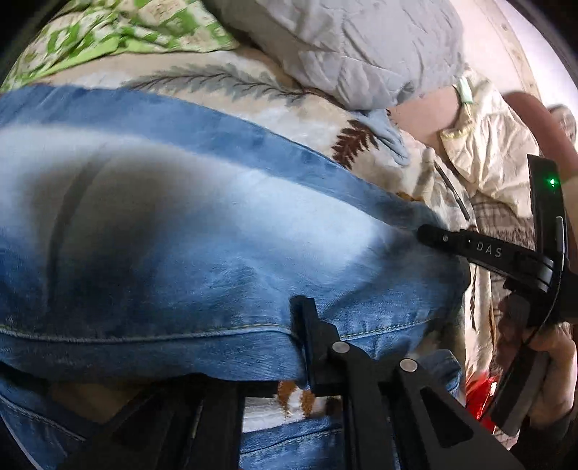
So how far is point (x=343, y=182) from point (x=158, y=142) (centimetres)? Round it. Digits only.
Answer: 14
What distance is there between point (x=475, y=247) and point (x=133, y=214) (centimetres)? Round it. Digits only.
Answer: 21
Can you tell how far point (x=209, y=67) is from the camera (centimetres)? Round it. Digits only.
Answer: 17
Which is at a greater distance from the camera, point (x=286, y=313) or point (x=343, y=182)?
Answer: point (x=343, y=182)
